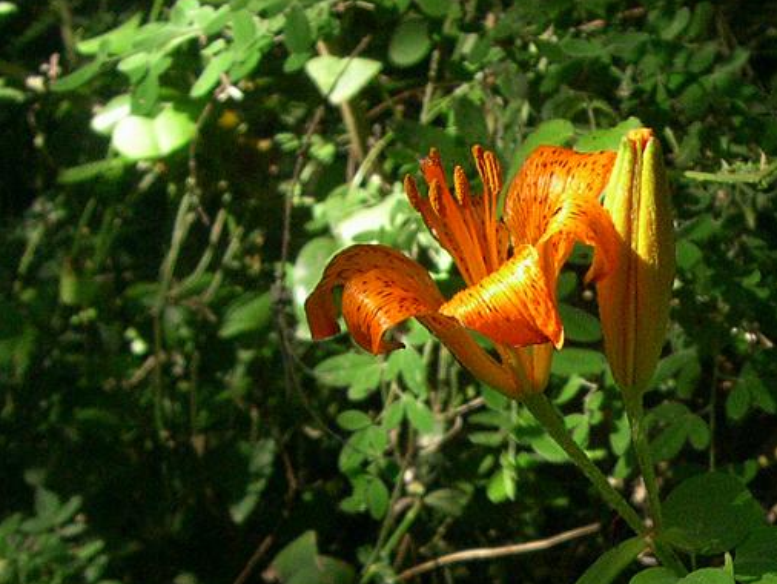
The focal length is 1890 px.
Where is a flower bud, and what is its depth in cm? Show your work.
Position in the image: (639, 263)
Endpoints: (633, 398), (645, 128)
Apparent size = √((645 - 633)² + (398 - 128)²) = 270 px
Real size ≈ 7.3 cm
Depth = focal length × real size / apparent size = 1890 × 7.3 / 270 = 51.1 cm
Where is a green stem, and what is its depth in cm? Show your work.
Position in the image: (582, 458)
Endpoints: (529, 395), (644, 534)
Apparent size = √((644 - 529)² + (534 - 395)²) = 180 px
Real size ≈ 5.0 cm
Depth = focal length × real size / apparent size = 1890 × 5.0 / 180 = 52.5 cm
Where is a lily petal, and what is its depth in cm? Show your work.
Position in the image: (390, 306)
Endpoints: (324, 272), (516, 383)
Apparent size = √((516 - 324)² + (383 - 272)²) = 222 px
Real size ≈ 6.1 cm
Depth = focal length × real size / apparent size = 1890 × 6.1 / 222 = 51.9 cm
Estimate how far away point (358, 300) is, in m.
0.509
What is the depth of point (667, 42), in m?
0.679
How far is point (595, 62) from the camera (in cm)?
69.1
